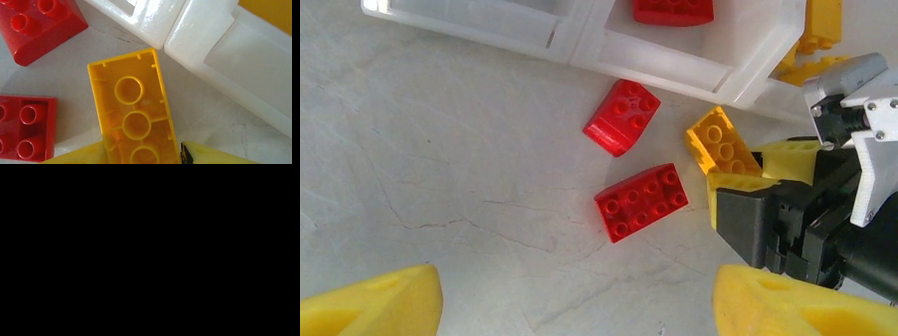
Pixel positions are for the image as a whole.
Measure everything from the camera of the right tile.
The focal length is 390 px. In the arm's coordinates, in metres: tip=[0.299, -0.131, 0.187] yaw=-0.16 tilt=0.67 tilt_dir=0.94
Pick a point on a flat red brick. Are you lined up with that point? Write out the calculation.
Flat red brick: pixel (642, 201)
Going straight down, the gripper lands at: (486, 225)
Error right in the picture ≈ 0.100 m
Error up in the picture ≈ 0.014 m
Picture right, in the arm's axes = (cos(yaw), sin(yaw)) = (cos(-0.16), sin(-0.16)) = (0.987, -0.159)
Picture up, in the arm's axes = (-sin(yaw), cos(yaw)) = (0.159, 0.987)
Move = error right × picture right + error up × picture up = 0.100 × (0.987, -0.159) + 0.014 × (0.159, 0.987) = (0.101, -0.002) m
Goal = tip + move = (0.299, -0.131) + (0.101, -0.002) = (0.400, -0.133) m
Length of the move = √(0.101² + (-0.002)²) = 0.101 m
Lined up (within 0.02 m)? 0.101 ≥ 0.02, so no
